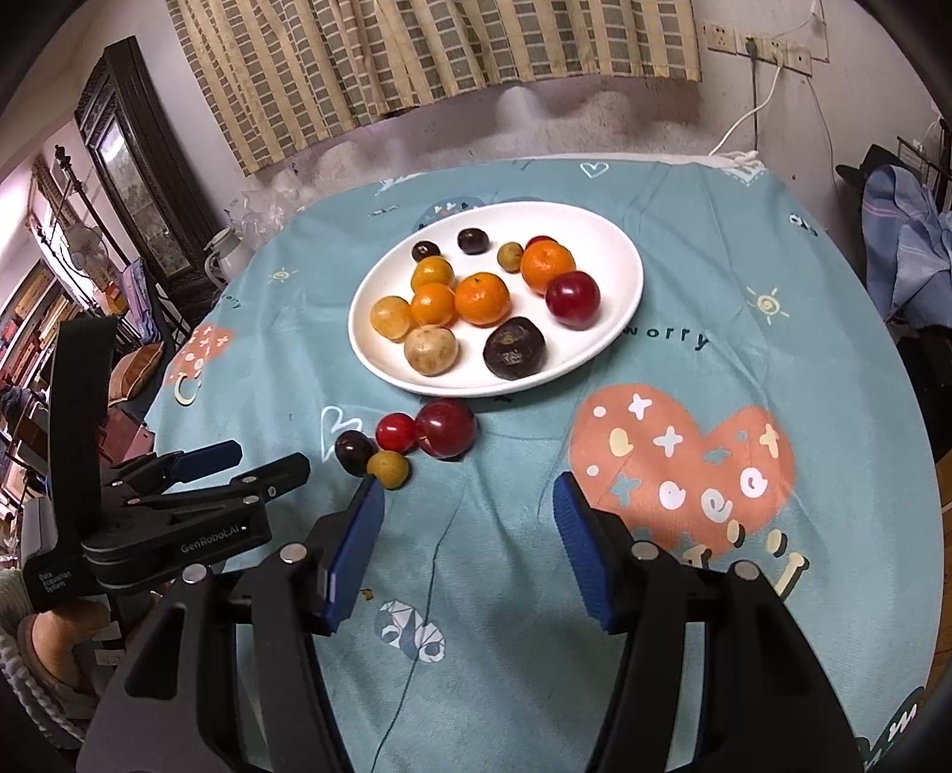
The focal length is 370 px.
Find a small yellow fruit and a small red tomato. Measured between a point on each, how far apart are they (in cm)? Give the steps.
Small yellow fruit: at (388, 465), depth ≈ 22.6 cm
Small red tomato: at (394, 433), depth ≈ 23.7 cm
Gap in the image plane ≈ 2.0 cm
Depth gap = 23.7 - 22.6 = 1.1 cm
Straight-line distance = √(gap in the image plane² + depth gap²) = √(2.0² + 1.1²) = 2.3 cm
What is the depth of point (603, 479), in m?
0.200
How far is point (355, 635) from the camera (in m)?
0.181
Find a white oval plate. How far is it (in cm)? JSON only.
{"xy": [603, 251], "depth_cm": 29.6}
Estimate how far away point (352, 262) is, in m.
0.433
